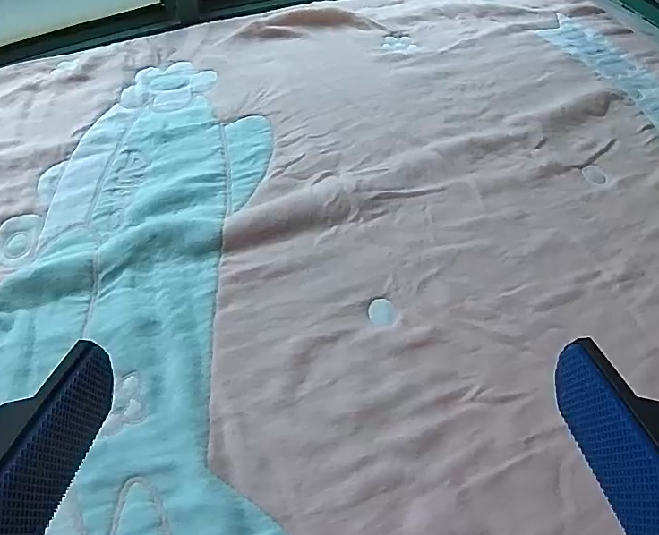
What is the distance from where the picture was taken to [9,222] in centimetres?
39.2

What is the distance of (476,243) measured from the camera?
15.03 inches

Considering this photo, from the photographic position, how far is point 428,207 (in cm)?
40.6

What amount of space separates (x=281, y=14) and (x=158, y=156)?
0.264m

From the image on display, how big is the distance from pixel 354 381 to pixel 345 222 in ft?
0.419

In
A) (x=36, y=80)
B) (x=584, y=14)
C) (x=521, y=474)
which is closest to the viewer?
(x=521, y=474)

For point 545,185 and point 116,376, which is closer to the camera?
point 116,376

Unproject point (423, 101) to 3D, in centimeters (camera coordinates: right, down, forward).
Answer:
(9.0, -15.5, 49.8)

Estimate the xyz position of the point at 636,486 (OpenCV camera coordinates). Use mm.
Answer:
(52, 40, 79)

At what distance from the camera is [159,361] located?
12.54 inches

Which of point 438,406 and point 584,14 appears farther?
point 584,14

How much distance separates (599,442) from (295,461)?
0.685 ft

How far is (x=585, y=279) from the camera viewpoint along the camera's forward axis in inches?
13.99

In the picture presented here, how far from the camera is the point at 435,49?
0.569 metres

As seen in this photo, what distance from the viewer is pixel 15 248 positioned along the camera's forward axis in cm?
37.5

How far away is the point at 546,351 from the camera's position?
1.050 ft

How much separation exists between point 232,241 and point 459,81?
299 mm

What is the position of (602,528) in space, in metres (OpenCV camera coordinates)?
(0.142, 0.143, 0.244)

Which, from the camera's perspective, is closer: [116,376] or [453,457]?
[453,457]

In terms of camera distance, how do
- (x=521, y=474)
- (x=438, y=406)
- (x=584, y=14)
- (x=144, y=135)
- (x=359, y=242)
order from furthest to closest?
(x=584, y=14) > (x=144, y=135) > (x=359, y=242) > (x=438, y=406) > (x=521, y=474)

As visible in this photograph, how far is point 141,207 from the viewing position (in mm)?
402

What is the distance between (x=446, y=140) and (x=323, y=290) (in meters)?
0.188

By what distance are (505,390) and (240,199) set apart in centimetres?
23.6
